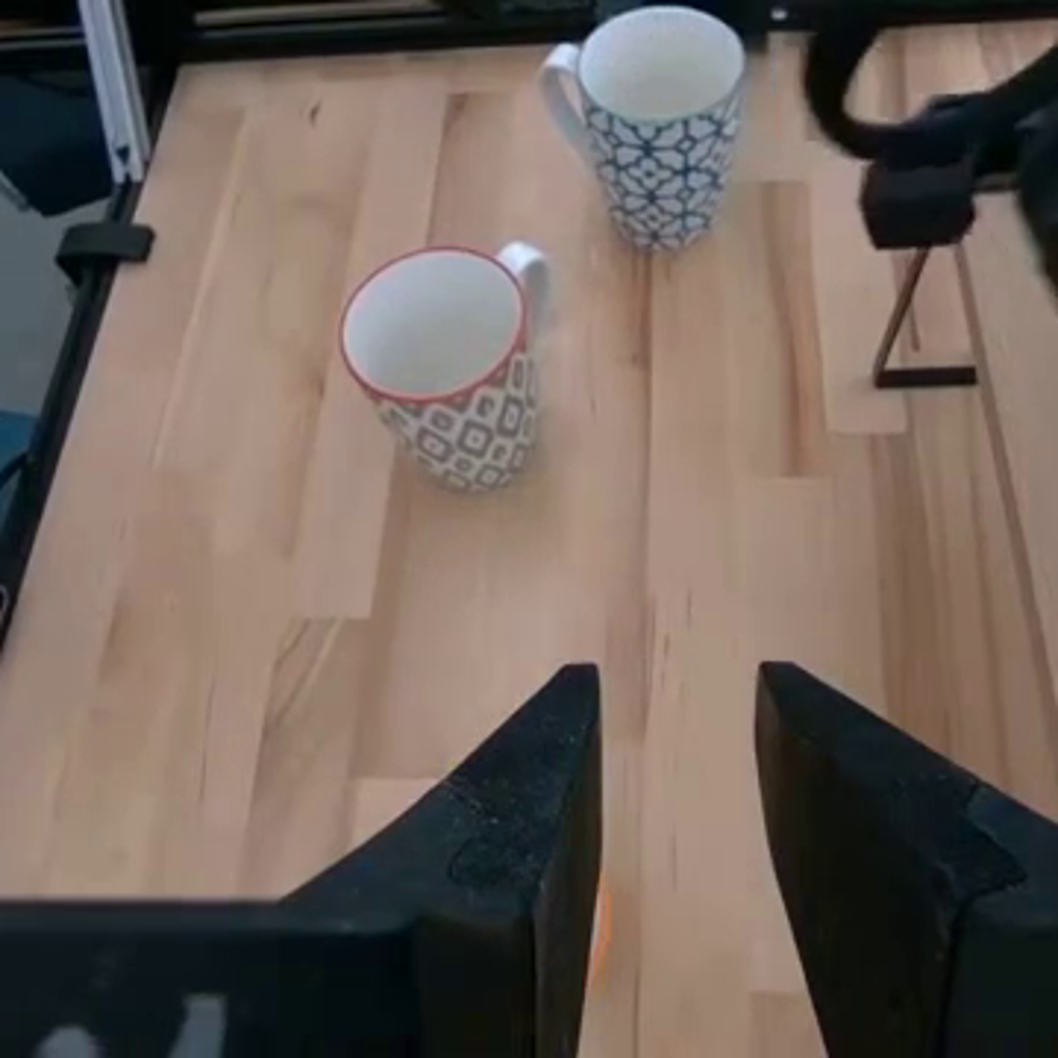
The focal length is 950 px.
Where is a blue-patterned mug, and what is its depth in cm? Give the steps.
Location: (653, 69)
Endpoints: (592, 161), (743, 81)
Span in pixels = sqrt((743 - 592)**2 + (161 - 81)**2) = 171 px
True span ~ 8.6 cm
Distance = focal length * true span / span in pixels = 950 * 8.6 / 171 = 47.8 cm
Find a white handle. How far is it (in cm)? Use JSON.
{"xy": [562, 63], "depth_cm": 49.8}
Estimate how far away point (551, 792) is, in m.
0.07
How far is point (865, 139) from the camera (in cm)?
25.9
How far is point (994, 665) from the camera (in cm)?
44.6
